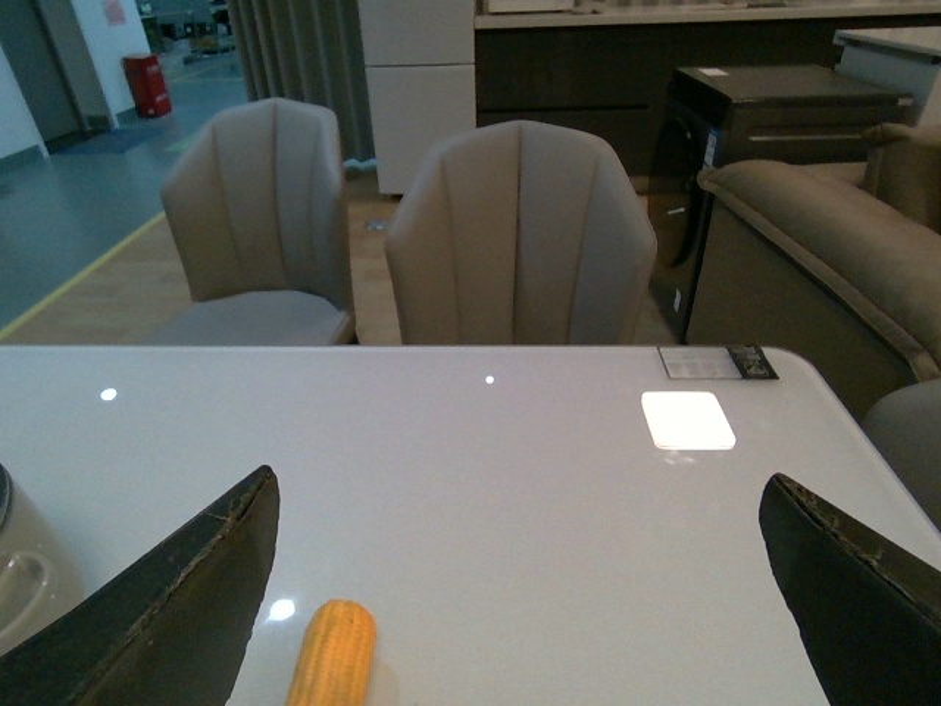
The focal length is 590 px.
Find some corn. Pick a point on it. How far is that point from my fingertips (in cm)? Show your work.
Where the fingertips would meet: pixel (516, 491), depth ≈ 10.0 cm
Corn: pixel (334, 661), depth ≈ 38.1 cm
Ahead = object depth − fingertip depth = 38.1 − 10.0 = 28.1 cm
Right of the fingertips ≈ -9.7 cm
Down from the fingertips ≈ 17.5 cm
Total distance = √(ahead² + right² + down²) = √(28.1² + (-9.7)² + 17.5²) = 34.5 cm
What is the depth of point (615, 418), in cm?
68.7
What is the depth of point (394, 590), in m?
0.488
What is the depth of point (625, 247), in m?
0.905
